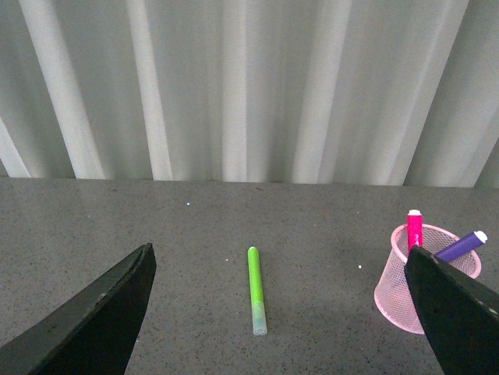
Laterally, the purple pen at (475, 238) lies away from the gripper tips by 0.222 meters to the right.
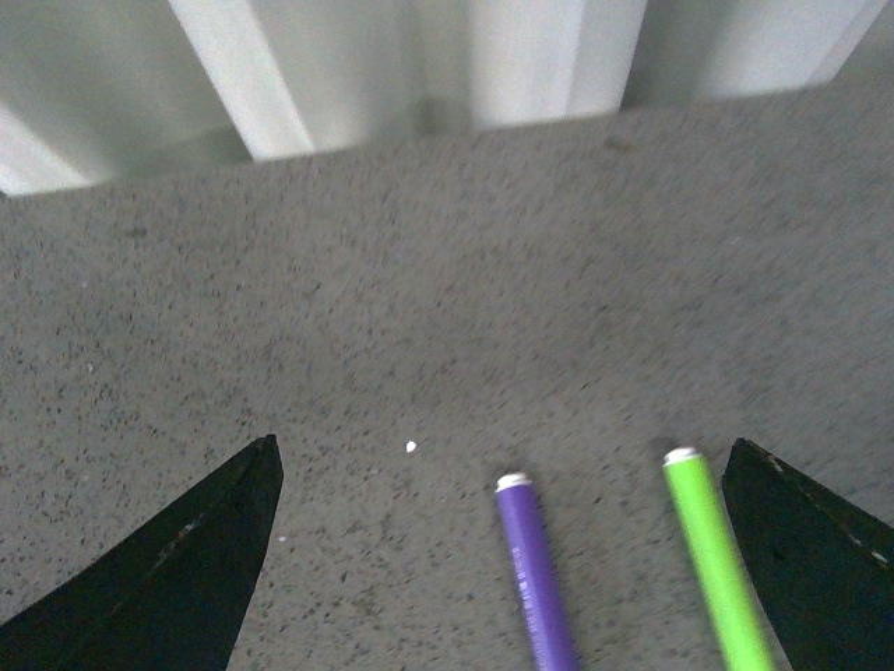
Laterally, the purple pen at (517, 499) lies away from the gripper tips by 0.020 meters to the right.
